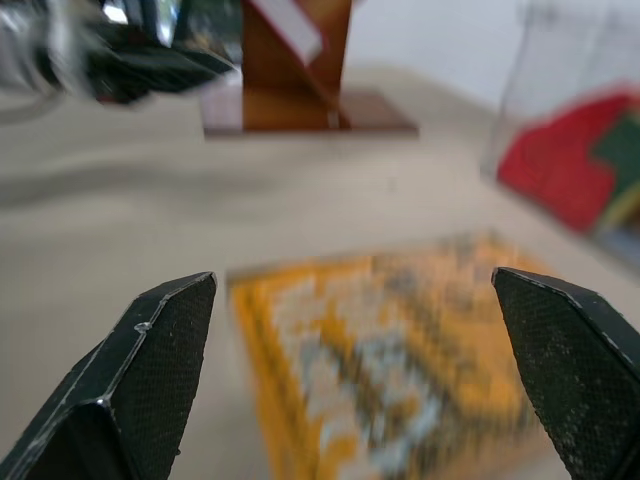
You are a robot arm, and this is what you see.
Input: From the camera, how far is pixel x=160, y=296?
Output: 0.078 metres
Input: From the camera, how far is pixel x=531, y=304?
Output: 0.083 metres
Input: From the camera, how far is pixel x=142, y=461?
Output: 0.062 metres
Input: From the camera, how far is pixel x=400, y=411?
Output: 0.194 metres
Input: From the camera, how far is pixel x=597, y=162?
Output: 0.353 metres
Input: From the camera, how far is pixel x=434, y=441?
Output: 0.184 metres
